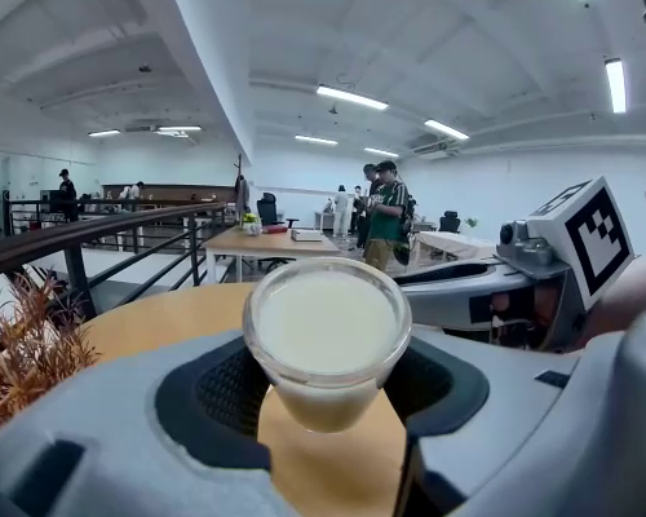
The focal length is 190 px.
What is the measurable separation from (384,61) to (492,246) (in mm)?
3374

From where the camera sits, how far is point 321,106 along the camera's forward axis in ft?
12.532

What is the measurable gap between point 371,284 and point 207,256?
145.4cm

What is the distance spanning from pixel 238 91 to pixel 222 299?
3269mm

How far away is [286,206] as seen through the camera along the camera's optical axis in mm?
6159

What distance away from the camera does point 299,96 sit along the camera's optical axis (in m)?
3.382

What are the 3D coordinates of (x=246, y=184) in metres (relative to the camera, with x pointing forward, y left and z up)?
(2.509, 1.092, 1.025)

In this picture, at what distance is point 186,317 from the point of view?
1.621 ft

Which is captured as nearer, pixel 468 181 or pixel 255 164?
pixel 468 181

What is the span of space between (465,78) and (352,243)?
4.562 meters

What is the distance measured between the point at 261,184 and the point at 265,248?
17.339 feet

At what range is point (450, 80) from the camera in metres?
2.275

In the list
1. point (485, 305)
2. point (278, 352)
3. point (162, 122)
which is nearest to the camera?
point (278, 352)

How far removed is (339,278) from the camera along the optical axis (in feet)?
0.264

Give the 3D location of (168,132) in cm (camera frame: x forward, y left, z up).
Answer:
(368.3, 412.6, 316.4)

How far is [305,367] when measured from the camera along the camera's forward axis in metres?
0.066

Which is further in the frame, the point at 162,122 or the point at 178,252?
the point at 162,122

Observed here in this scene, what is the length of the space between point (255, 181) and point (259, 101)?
258.1 cm

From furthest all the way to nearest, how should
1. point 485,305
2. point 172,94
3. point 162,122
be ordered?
point 162,122 → point 172,94 → point 485,305

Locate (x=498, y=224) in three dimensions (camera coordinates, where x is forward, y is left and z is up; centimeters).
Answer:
(382.3, -435.9, 71.1)

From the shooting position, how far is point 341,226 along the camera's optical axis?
5.284 meters

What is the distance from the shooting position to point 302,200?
6160 mm

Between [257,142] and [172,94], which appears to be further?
[257,142]
